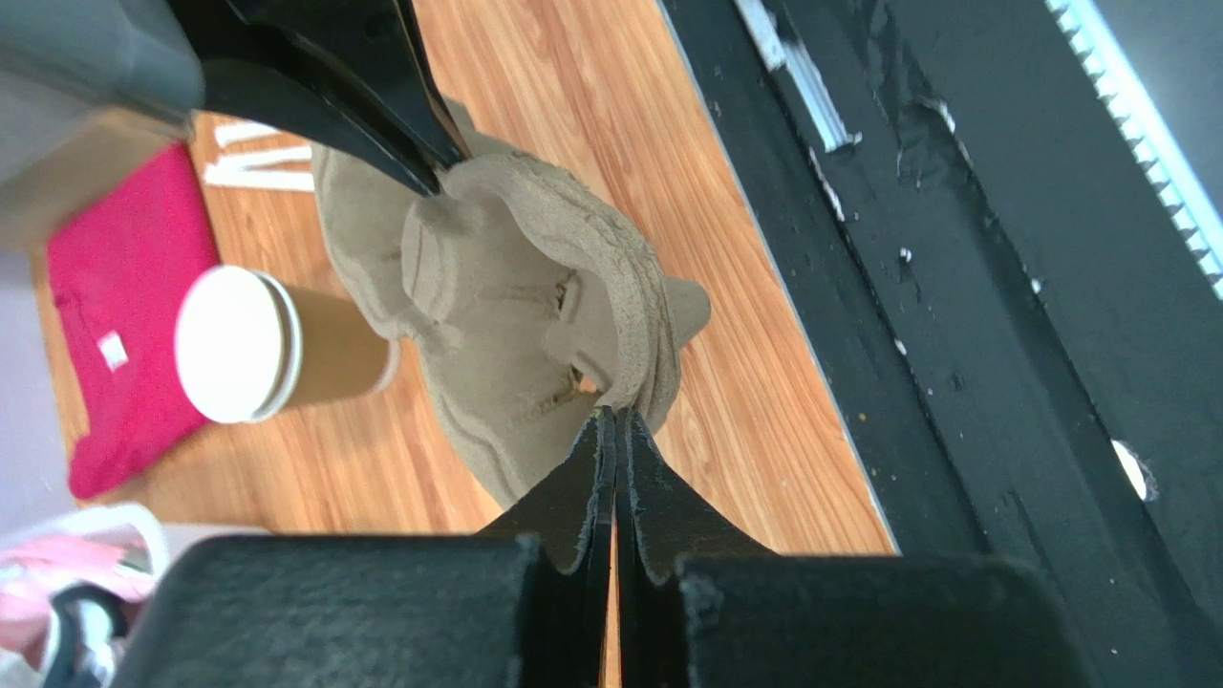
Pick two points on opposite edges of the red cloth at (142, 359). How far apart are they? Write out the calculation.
True size: about 25.3 cm
Edges: (125, 182), (152, 463)
Size in pixels = sqrt((152 - 125)^2 + (463 - 182)^2) = 282 px
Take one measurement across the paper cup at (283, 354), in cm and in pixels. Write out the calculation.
True size: about 7.9 cm
Edges: (262, 420), (304, 289)
Size in pixels = sqrt((304 - 262)^2 + (420 - 289)^2) = 138 px
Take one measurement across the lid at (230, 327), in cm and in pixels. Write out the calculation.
True size: about 8.9 cm
Edges: (230, 266), (230, 422)
Size in pixels = 422 - 266 = 156 px
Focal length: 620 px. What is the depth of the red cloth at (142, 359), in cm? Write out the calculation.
Distance from the camera = focal length * true size / size in pixels = 620 * 25.3 / 282 = 55.6 cm
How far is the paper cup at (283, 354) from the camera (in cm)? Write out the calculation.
Distance from the camera = focal length * true size / size in pixels = 620 * 7.9 / 138 = 35.5 cm
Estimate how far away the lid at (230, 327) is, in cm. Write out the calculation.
Distance from the camera = focal length * true size / size in pixels = 620 * 8.9 / 156 = 35.4 cm
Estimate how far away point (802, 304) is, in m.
0.323
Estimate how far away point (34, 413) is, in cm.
61.1
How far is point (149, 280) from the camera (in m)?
0.530
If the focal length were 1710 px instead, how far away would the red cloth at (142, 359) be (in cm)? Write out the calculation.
Distance from the camera = focal length * true size / size in pixels = 1710 * 25.3 / 282 = 153.4 cm
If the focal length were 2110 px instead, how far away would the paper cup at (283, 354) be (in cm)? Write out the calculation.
Distance from the camera = focal length * true size / size in pixels = 2110 * 7.9 / 138 = 120.8 cm
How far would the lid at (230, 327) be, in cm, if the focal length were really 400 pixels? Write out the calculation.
Distance from the camera = focal length * true size / size in pixels = 400 * 8.9 / 156 = 22.8 cm
